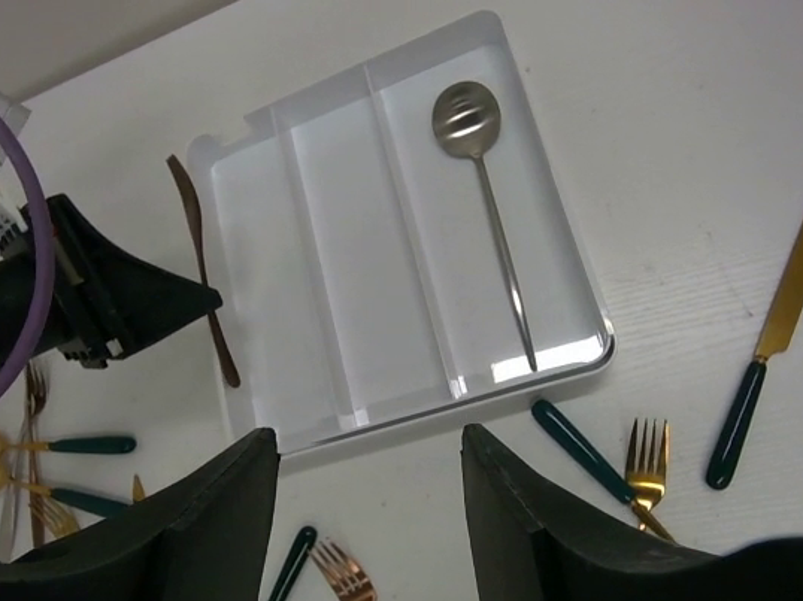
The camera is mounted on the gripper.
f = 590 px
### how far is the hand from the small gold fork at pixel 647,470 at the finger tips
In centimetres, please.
Approximately 27.6 cm.

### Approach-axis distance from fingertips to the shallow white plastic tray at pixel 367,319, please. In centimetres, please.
About 22.2 cm, forward only.

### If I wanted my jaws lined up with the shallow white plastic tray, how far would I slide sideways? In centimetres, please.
About 0.9 cm left.

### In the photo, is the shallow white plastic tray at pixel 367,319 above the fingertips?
Yes.

